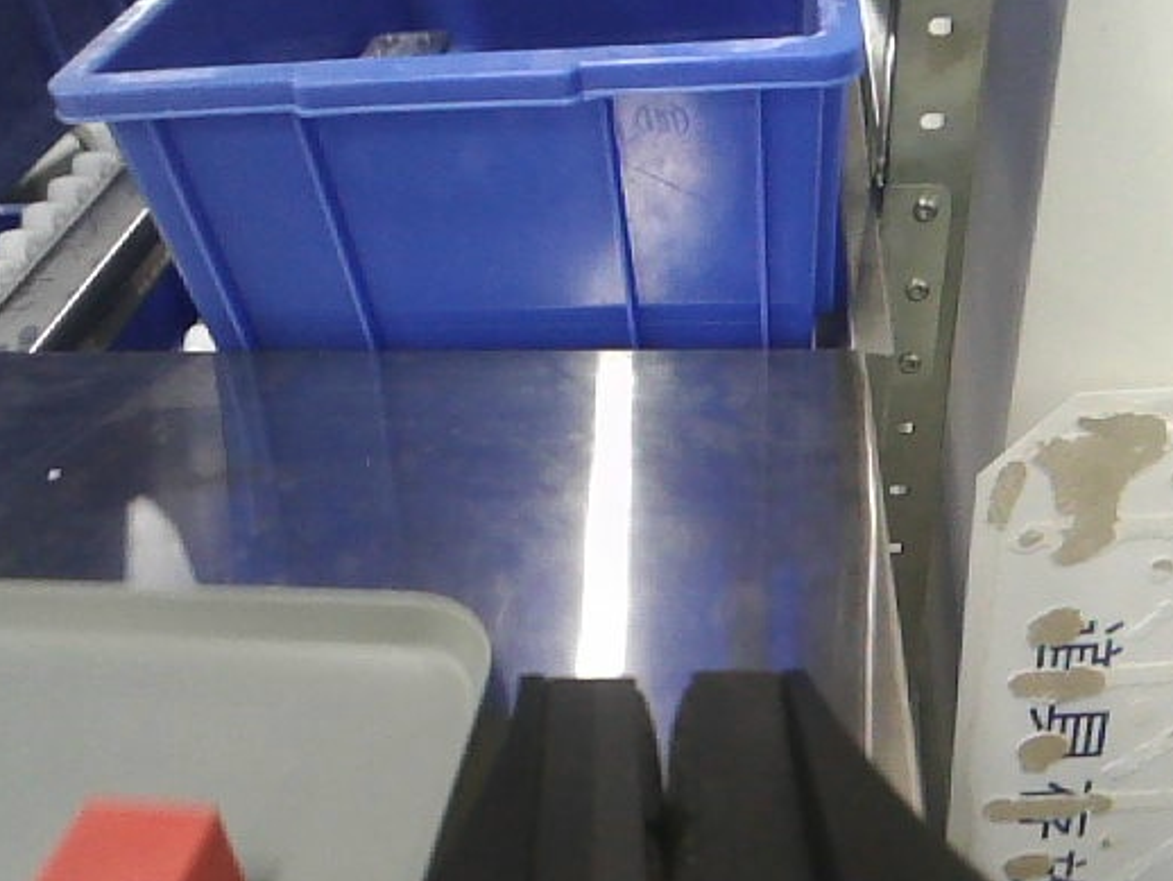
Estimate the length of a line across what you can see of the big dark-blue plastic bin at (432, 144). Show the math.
Actual size ≈ 31.1 cm
Edge pixels: (123, 144), (841, 144)
Size in the image = 841 − 123 = 718 px
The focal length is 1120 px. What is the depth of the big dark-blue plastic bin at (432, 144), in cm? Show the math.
Depth = focal length × actual size ÷ size in the image = 1120 × 31.1 ÷ 718 = 48.5 cm
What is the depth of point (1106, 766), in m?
0.941
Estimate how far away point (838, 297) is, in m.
0.568
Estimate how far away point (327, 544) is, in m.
0.431
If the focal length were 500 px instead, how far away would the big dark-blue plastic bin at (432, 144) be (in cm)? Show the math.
Depth = focal length × actual size ÷ size in the image = 500 × 31.1 ÷ 718 = 21.7 cm
